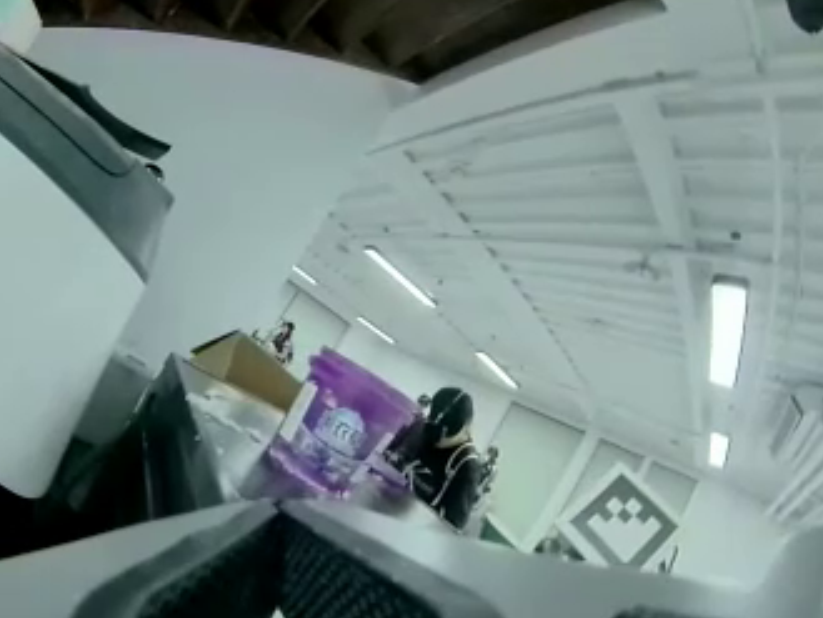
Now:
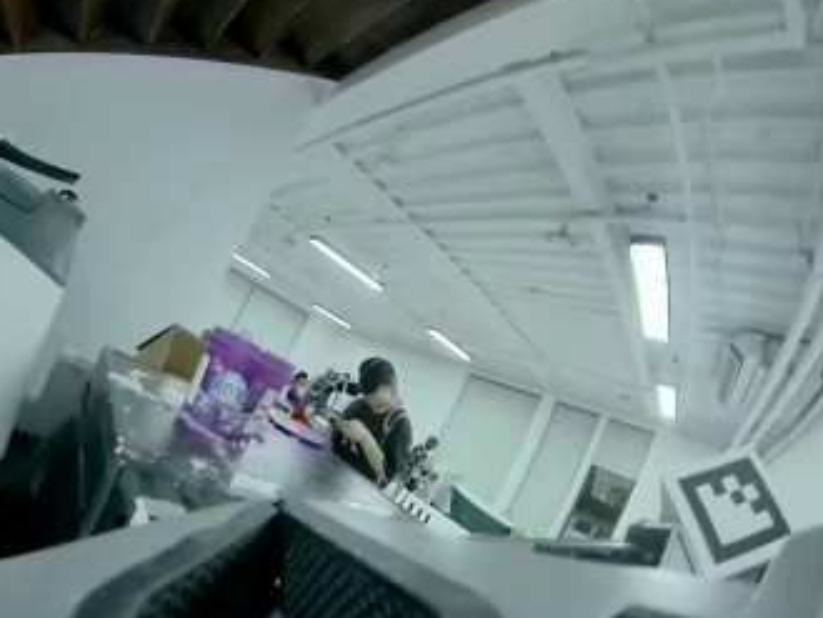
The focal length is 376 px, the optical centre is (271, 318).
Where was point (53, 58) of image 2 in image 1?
[125, 36]
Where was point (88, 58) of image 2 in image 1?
[162, 38]
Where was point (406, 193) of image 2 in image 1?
[475, 209]
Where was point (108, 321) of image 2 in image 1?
[172, 324]
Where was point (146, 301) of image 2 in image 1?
[204, 302]
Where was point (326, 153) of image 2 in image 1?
[395, 160]
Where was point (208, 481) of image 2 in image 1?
hidden
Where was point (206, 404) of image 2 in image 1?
[310, 444]
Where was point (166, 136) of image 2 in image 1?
[238, 126]
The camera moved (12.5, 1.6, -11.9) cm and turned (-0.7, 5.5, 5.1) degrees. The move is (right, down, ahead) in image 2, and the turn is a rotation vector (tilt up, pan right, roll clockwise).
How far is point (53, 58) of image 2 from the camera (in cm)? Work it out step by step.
Same point in image 1: (125, 36)
Lens distortion: too large to triangulate
Depth ≈ 128.2 cm
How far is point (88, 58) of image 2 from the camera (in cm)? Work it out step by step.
Same point in image 1: (162, 38)
Lens distortion: too large to triangulate
Depth ≈ 134.9 cm
